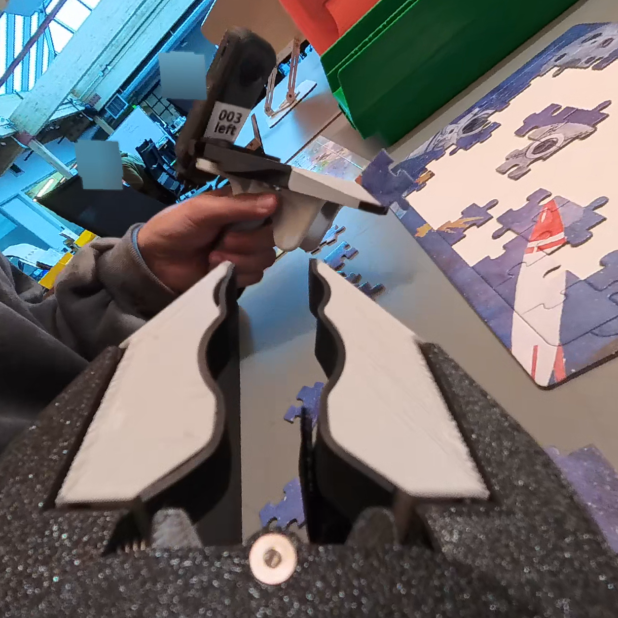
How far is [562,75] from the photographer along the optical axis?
339 mm

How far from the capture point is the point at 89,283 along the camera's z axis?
1.138 feet

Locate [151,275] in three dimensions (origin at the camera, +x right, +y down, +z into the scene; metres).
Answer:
(-0.135, -0.028, 0.325)

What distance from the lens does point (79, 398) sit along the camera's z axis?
76mm

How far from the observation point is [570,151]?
0.900ft

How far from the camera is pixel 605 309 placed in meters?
0.190

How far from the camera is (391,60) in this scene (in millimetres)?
411

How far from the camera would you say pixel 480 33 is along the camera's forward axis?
0.409 metres

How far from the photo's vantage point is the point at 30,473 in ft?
0.205

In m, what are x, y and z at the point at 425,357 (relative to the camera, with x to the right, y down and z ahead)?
(0.026, 0.011, 0.093)

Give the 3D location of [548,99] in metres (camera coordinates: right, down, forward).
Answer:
(0.186, -0.166, 0.329)

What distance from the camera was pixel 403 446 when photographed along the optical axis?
72 millimetres

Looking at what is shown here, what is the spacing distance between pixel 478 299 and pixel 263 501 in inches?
6.91
